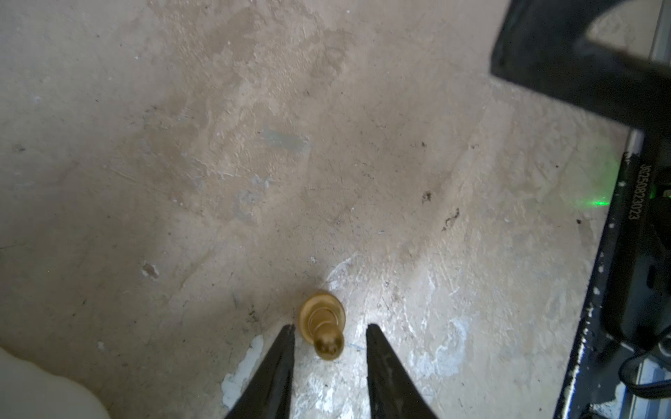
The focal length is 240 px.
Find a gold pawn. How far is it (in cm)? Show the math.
Position in the image: (322, 317)
Edges: (319, 357), (322, 292)
Size in pixels = sqrt((322 - 319)^2 + (357 - 292)^2) = 65 px
Physical size ≈ 3.2 cm
Distance from the camera = focal length * physical size / size in pixels = 240 * 3.2 / 65 = 11.8 cm
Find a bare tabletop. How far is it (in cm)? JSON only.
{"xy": [254, 163], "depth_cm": 13.7}
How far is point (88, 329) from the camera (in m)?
0.11
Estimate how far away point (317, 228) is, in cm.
13.8
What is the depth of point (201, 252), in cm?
12.7
